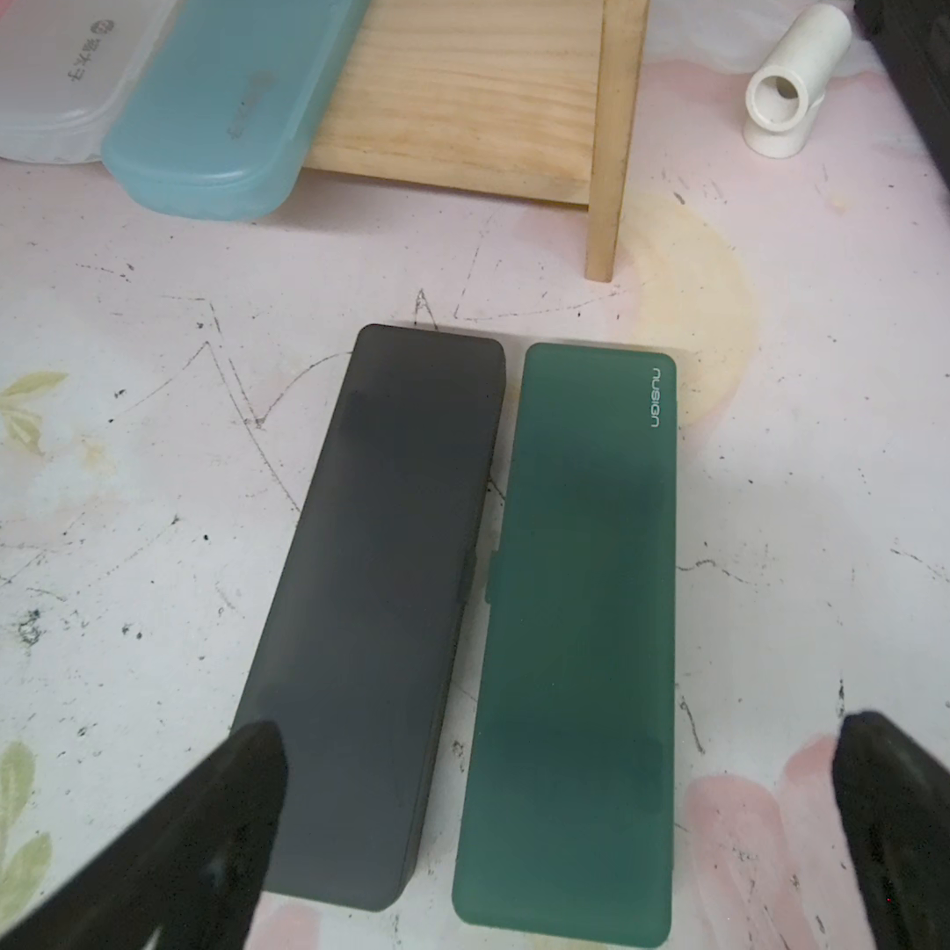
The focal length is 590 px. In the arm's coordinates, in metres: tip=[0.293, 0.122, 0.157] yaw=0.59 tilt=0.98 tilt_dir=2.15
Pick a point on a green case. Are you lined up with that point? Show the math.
Green case: pixel (565, 852)
Going straight down, the gripper lands at: (553, 763)
Gap right in the picture ≈ 0.004 m
Gap up in the picture ≈ -0.022 m
Picture right, in the arm's axes = (cos(yaw), sin(yaw)) = (cos(0.59), sin(0.59)) = (0.831, 0.556)
Picture up, in the arm's axes = (-sin(yaw), cos(yaw)) = (-0.556, 0.831)
Move = gap right × picture right + gap up × picture up = 0.004 × (0.831, 0.556) + (-0.022) × (-0.556, 0.831) = (0.016, -0.016) m
Goal = tip + move = (0.293, 0.122) + (0.016, -0.016) = (0.309, 0.106) m
Distance to move = √(0.016² + (-0.016)²) = 0.023 m
Lined up (within 0.02 m)? 0.023 ≥ 0.02, so no
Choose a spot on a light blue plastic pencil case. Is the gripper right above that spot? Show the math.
Light blue plastic pencil case: pixel (213, 131)
Going straight down, the gripper lands at: (553, 763)
Gap right in the picture ≈ -0.140 m
Gap up in the picture ≈ 0.208 m
Picture right, in the arm's axes = (cos(yaw), sin(yaw)) = (cos(0.59), sin(0.59)) = (0.831, 0.556)
Picture up, in the arm's axes = (-sin(yaw), cos(yaw)) = (-0.556, 0.831)
Move = gap right × picture right + gap up × picture up = -0.140 × (0.831, 0.556) + 0.208 × (-0.556, 0.831) = (-0.232, 0.095) m
Goal = tip + move = (0.293, 0.122) + (-0.232, 0.095) = (0.061, 0.217) m
Distance to move = √((-0.232)² + 0.095²) = 0.251 m
Lined up (within 0.02 m)? 0.251 ≥ 0.02, so no
